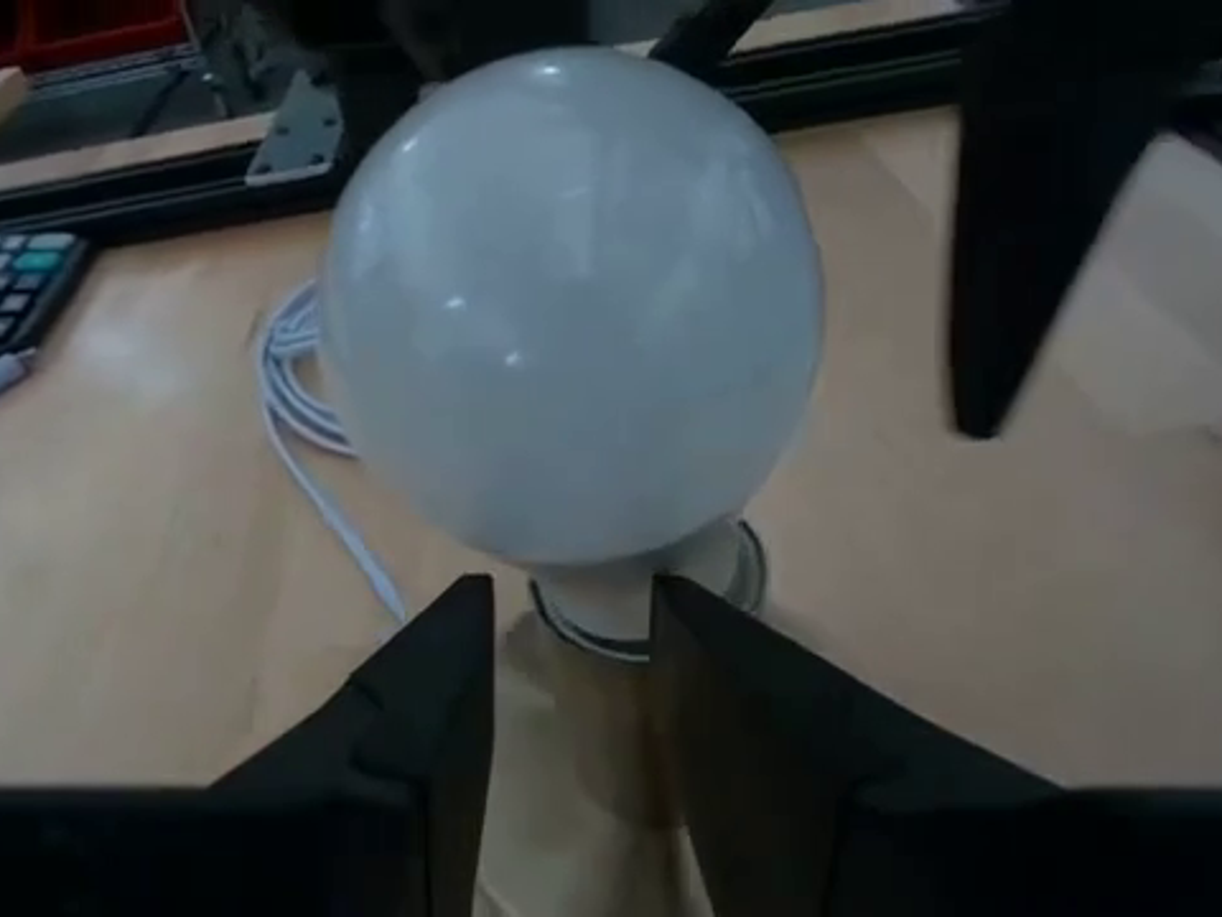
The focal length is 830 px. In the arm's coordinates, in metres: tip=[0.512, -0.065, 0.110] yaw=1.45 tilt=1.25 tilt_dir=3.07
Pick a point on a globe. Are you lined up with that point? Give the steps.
Globe: pixel (561, 304)
Spot straight below the gripper: (568, 608)
Error right in the picture ≈ 0.004 m
Error up in the picture ≈ -0.005 m, after correcting for the viewing angle (in raw pixels, the point is above the landing spot)
Picture right, in the arm's axes = (cos(yaw), sin(yaw)) = (cos(1.45), sin(1.45)) = (0.121, 0.993)
Picture up, in the arm's axes = (-sin(yaw), cos(yaw)) = (-0.993, 0.121)
Move = error right * picture right + error up * picture up = 0.004 * (0.121, 0.993) + (-0.005) * (-0.993, 0.121) = (0.005, 0.003) m
New position = tip + move = (0.512, -0.065) + (0.005, 0.003) = (0.517, -0.062) m
Length of the move = sqrt(0.005^2 + 0.003^2) = 0.006 m
Lined up (within 0.02 m)? 0.006 < 0.02, so yes
